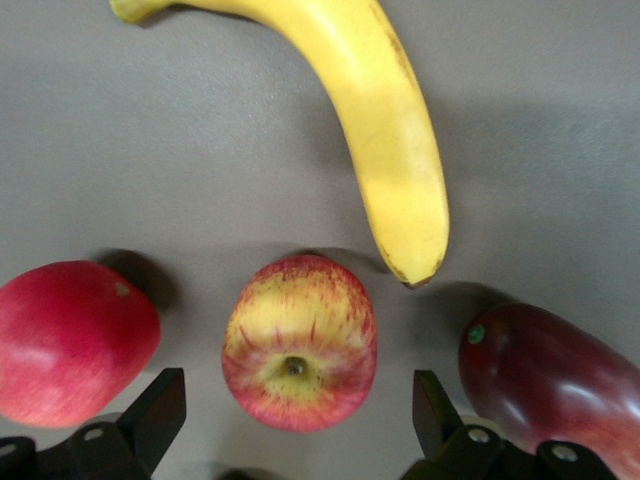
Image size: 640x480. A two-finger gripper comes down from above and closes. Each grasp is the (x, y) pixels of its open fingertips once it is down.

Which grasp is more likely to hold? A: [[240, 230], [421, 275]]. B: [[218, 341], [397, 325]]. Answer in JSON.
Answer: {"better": "B", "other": "slips"}

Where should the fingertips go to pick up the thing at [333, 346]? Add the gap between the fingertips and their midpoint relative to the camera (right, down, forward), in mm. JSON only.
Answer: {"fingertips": [[213, 312], [396, 356]], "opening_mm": 89, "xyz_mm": [-9, 42, 182]}

